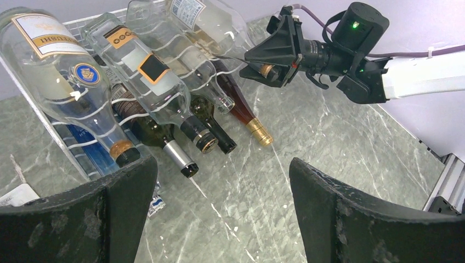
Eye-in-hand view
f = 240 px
Which direction, left or right, would you tug the bottle at pixel (x=157, y=87) to get it farther from the middle of the image?
(a) left (b) right
Answer: (a) left
Would taping a card over the right half of the image leave the bottle at pixel (x=157, y=87) mostly uncovered?
(a) no (b) yes
Answer: (b) yes
Going from the bottom of the image toward the top, which do you get to later: the bottle at pixel (x=157, y=87) or the black cap at pixel (x=189, y=170)?
(a) the bottle (b) the black cap
Answer: (a) the bottle
In a y-up frame laid over the photo, is the y component of the offset vector from the bottle at pixel (x=157, y=87) toward the black cap at pixel (x=189, y=170) positive or negative?
(a) positive (b) negative
Answer: (b) negative
